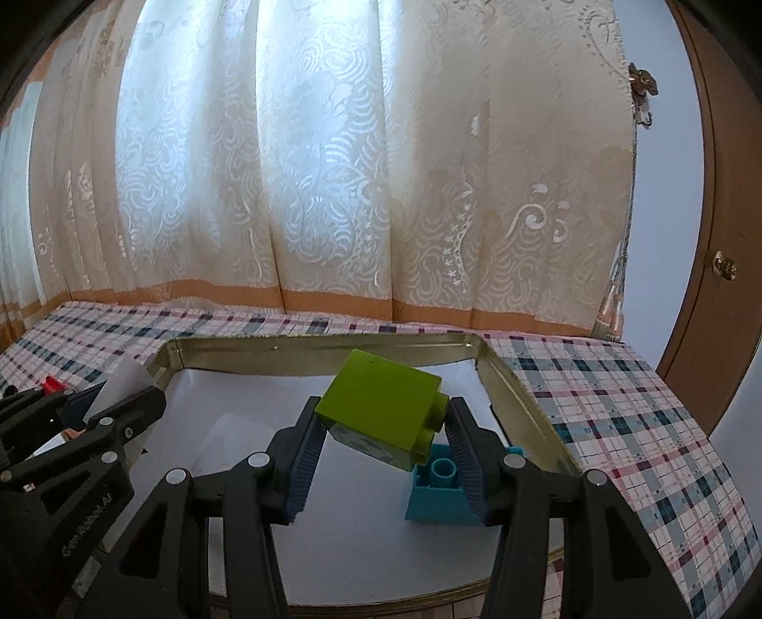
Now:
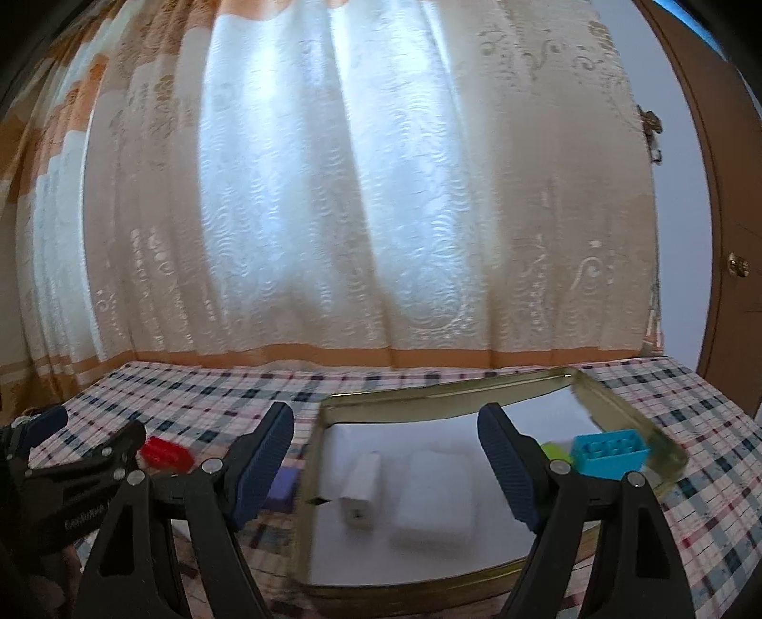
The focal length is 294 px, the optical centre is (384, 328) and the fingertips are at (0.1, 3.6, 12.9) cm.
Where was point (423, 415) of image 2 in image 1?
[280, 369]
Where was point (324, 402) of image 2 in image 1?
[169, 344]
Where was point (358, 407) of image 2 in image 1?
[206, 353]
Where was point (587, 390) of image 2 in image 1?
[491, 369]
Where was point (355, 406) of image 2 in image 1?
[202, 351]
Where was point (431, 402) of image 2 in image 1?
[289, 354]
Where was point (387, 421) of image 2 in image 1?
[240, 372]
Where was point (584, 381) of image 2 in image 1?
[488, 357]
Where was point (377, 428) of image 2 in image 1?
[228, 378]
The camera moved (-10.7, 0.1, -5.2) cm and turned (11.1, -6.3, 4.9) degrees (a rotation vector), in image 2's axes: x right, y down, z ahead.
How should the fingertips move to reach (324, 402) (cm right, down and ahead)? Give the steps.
Same point in image 1: (169, 344)
Lens distortion: too large to triangulate
Depth ~ 27.2 cm
Right of the camera ~ -5.8 cm
Down from the camera ~ 7.1 cm
From the fingertips = (right, down, depth) - fingertips = (-5.8, 7.1, 27.2) - (0.1, 3.6, 12.9) = (-5.9, 3.5, 14.3) cm
If I closed now, would that point be between the fingertips? no
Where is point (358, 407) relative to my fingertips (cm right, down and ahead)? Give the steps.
Same point in image 1: (206, 353)
Lens distortion: too large to triangulate
Depth ~ 28.2 cm
Right of the camera ~ -2.5 cm
Down from the camera ~ 7.9 cm
From the fingertips = (right, down, depth) - fingertips = (-2.5, 7.9, 28.2) - (0.1, 3.6, 12.9) = (-2.6, 4.3, 15.3) cm
If I closed now, would that point be between the fingertips? no
